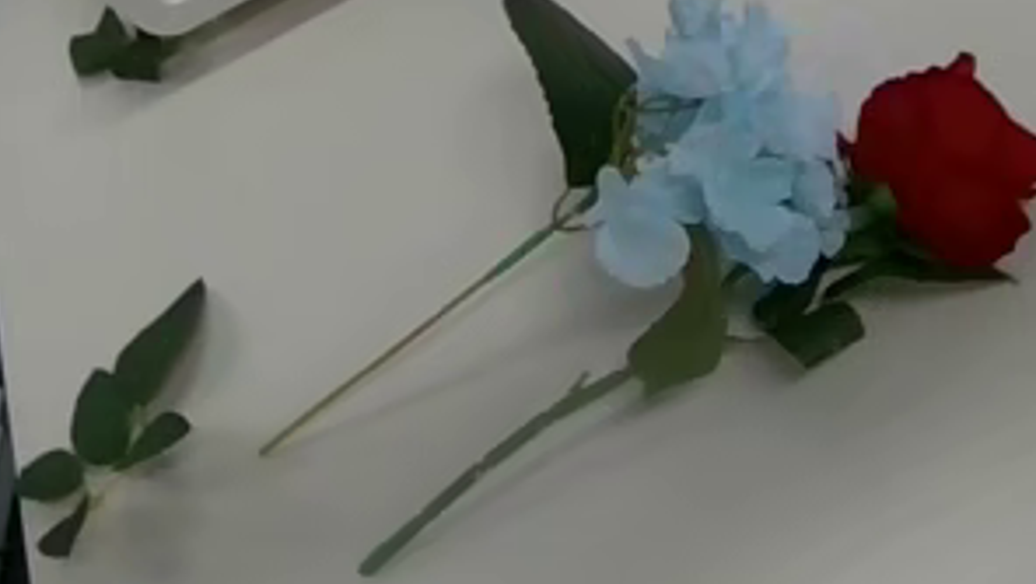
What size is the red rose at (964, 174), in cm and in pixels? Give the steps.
Actual span ≈ 7.7 cm
Endpoints: (885, 85), (1020, 237)
Span in the image = √((1020 - 885)² + (237 - 85)²) = 203 px
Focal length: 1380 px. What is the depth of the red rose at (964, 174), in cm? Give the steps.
Distance = focal length · actual span / span in the image = 1380 · 7.7 / 203 = 52.3 cm
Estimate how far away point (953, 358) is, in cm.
51.6
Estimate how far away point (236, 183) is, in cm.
71.1
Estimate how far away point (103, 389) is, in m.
0.636
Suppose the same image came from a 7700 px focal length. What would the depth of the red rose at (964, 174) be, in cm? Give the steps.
Distance = focal length · actual span / span in the image = 7700 · 7.7 / 203 = 292.1 cm
